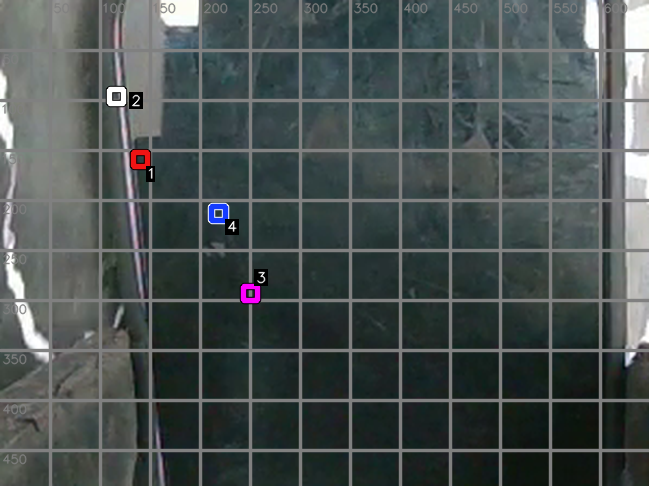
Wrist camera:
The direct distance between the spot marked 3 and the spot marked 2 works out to 0.034 m.
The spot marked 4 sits 0.137 m from the camera.
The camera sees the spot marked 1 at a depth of 0.136 m.
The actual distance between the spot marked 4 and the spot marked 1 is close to 0.013 m.
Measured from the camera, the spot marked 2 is 0.136 m away.
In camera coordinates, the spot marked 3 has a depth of 0.139 m.
